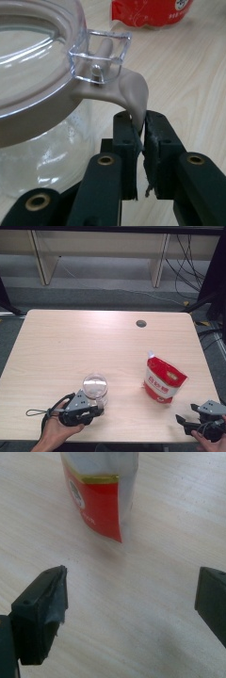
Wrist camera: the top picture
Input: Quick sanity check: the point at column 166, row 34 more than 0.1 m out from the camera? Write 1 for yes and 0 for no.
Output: 1
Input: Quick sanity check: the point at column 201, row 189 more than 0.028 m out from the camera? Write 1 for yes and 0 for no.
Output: 1
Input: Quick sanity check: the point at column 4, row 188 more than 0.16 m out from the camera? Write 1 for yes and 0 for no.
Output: 0
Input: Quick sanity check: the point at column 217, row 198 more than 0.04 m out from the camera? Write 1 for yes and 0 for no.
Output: 1
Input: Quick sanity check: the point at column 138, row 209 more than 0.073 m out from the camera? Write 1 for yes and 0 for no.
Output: 1
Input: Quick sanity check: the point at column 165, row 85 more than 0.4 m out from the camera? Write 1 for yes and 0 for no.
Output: 0
